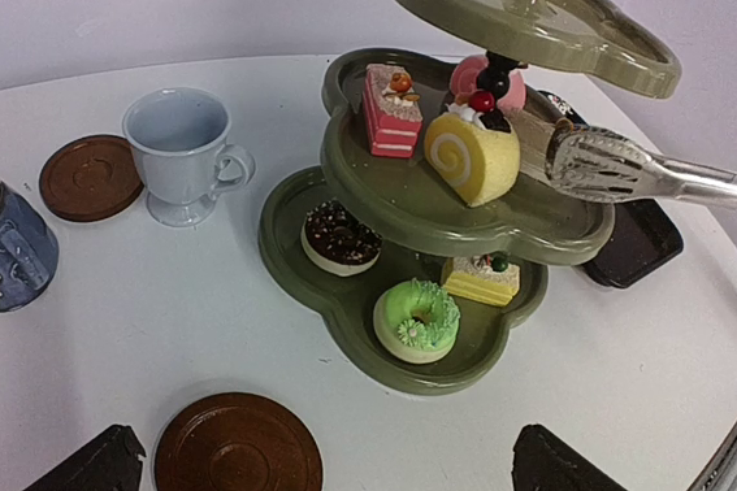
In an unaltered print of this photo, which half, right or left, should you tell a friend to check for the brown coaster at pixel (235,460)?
left
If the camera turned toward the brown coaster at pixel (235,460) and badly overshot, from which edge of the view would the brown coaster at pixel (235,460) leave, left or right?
right
